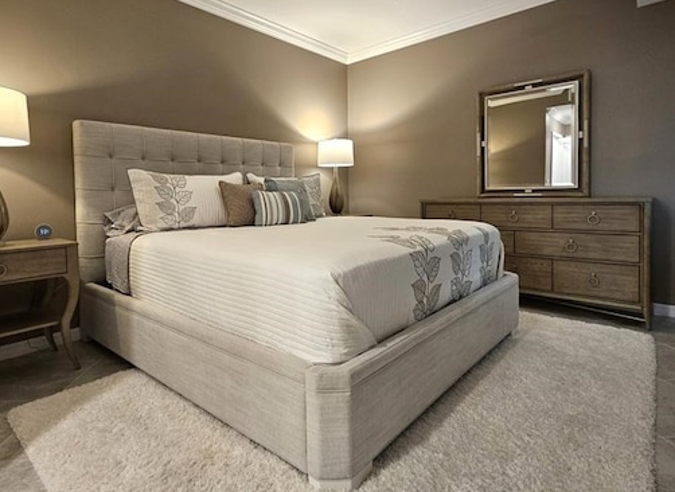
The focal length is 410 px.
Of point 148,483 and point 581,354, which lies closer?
point 148,483

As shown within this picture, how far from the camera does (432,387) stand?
5.78ft

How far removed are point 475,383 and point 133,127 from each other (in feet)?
8.77

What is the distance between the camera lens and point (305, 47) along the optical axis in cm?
422

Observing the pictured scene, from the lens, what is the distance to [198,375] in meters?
1.72

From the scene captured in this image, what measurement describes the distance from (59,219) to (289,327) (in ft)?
6.70

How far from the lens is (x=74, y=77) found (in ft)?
8.39

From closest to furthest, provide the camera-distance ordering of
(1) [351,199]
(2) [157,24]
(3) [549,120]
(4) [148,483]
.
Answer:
(4) [148,483], (2) [157,24], (3) [549,120], (1) [351,199]

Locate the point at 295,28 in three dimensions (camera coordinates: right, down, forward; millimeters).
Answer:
(-421, -2119, 3935)

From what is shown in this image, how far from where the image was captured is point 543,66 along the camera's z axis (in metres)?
3.55

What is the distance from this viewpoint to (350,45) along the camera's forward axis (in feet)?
14.6

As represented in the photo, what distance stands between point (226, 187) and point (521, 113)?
2659 mm

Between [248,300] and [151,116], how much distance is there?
2.17 m

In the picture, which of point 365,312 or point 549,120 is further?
point 549,120

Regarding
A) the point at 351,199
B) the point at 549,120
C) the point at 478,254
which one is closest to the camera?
the point at 478,254

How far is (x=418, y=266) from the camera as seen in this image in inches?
69.3

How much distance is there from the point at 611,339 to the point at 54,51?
3934mm

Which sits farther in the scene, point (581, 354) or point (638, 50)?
point (638, 50)

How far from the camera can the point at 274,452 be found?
4.74 ft

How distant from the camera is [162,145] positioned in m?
2.90

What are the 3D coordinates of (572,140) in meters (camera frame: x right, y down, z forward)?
(1.89, -0.86, 3.45)

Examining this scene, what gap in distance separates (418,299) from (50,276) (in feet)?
6.10

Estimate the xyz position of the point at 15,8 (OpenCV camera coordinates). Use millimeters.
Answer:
(-1915, -1411, 2284)
